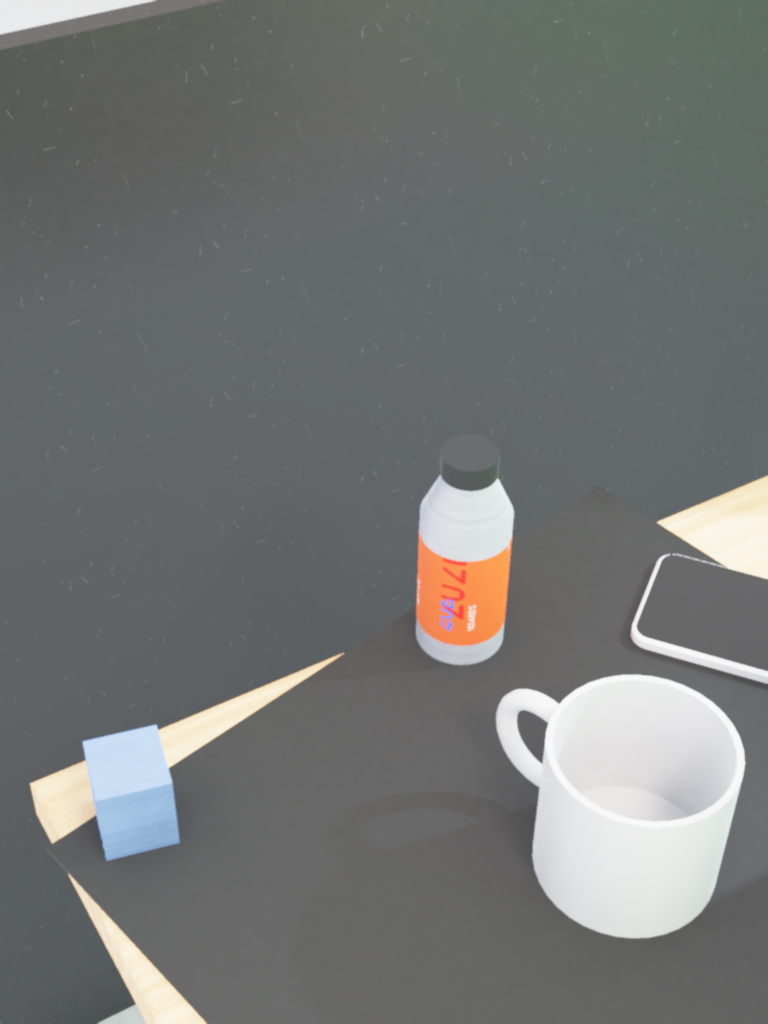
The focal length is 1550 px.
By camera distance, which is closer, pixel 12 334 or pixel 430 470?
pixel 12 334

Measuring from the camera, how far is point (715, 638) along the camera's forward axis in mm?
856

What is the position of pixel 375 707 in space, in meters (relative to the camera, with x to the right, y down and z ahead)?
(-0.005, 0.104, 0.826)

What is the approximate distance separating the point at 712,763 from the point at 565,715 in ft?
0.246

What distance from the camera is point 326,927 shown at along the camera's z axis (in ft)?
2.372

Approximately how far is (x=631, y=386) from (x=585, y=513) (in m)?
0.424

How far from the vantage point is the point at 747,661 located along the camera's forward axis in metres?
0.843

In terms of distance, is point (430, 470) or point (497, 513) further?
point (430, 470)

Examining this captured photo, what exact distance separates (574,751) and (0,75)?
19.51 inches

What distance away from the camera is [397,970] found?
70.6cm

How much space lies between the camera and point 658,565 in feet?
2.952

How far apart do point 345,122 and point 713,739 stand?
0.504m

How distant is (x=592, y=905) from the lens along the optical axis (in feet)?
2.338

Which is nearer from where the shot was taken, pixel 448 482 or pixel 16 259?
pixel 448 482

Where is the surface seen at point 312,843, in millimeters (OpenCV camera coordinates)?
(-35, 162, 759)

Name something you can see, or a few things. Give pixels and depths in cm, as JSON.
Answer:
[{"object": "mug", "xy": [635, 775], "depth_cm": 77.5}, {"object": "block", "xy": [132, 792], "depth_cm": 72.4}]

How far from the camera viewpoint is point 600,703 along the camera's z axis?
0.737 meters

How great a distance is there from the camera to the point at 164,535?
115.8 centimetres
